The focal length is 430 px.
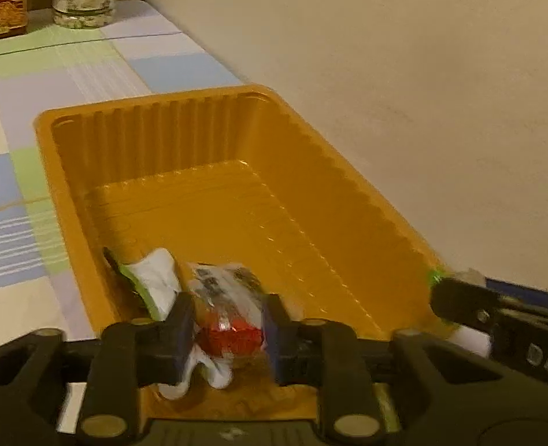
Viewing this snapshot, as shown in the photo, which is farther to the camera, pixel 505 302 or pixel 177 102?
pixel 177 102

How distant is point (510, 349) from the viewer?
0.424 feet

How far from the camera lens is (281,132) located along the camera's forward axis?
36.7 cm

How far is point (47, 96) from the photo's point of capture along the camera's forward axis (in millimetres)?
404

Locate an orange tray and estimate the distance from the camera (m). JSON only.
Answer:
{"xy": [150, 110], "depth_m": 0.326}

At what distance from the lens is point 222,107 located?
1.198 feet

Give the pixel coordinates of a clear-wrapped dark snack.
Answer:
[225, 283]

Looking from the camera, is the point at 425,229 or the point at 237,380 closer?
the point at 237,380

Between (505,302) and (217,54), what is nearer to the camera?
(505,302)

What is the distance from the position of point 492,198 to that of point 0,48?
587 millimetres

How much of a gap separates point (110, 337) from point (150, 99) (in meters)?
0.275

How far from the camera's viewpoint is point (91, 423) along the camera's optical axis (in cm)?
6.0

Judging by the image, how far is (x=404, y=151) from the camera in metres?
0.374

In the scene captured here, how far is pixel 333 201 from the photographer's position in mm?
333

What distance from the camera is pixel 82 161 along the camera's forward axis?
310mm

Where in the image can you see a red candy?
[229,336]

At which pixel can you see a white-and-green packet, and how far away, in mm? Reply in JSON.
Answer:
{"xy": [153, 277], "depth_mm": 265}

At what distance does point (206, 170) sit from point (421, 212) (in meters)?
0.198

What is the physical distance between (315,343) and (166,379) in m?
0.037

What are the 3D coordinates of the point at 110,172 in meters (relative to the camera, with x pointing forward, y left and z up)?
(0.331, 0.131, 0.040)

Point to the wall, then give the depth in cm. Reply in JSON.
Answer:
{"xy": [416, 63], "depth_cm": 33.6}

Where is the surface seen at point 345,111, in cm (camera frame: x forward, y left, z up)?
(41.4, -7.2, 10.9)
